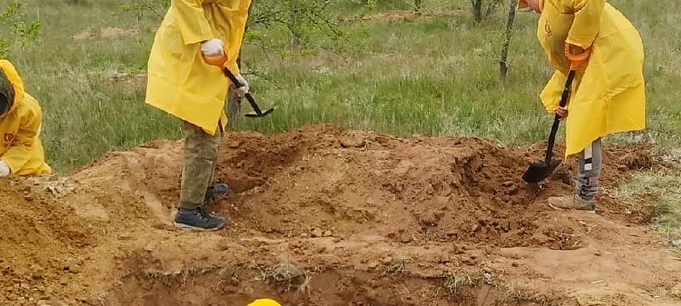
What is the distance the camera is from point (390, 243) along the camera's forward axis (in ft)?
16.5

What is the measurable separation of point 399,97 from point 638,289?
200 inches

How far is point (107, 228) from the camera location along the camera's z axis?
5017 millimetres

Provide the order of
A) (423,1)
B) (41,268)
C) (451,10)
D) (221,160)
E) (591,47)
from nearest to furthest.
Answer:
1. (41,268)
2. (591,47)
3. (221,160)
4. (423,1)
5. (451,10)

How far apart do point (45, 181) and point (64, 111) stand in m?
3.51

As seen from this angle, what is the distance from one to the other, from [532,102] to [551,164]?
108 inches

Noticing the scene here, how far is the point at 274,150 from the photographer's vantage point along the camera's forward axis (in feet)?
21.7

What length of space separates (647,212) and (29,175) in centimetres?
425

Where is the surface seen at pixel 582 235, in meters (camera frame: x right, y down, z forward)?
(1.51, 0.52, 5.16)

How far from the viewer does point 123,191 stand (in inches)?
215

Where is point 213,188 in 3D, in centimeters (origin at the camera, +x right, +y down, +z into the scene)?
(-94, 26, 594)

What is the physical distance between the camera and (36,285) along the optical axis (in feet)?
13.8

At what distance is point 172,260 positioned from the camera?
478 cm

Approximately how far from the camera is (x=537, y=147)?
23.2ft

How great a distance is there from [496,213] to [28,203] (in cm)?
312

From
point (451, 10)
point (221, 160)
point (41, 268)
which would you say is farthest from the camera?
point (451, 10)

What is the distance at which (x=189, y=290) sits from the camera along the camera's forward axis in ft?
15.5

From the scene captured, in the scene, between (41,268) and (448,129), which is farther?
(448,129)

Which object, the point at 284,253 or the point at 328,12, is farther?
the point at 328,12

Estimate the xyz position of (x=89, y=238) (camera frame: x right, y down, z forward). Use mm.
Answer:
(-1527, 517, 4859)

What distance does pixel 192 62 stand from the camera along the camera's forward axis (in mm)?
4869

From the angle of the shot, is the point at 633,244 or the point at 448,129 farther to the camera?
the point at 448,129

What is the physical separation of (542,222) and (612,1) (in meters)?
15.0
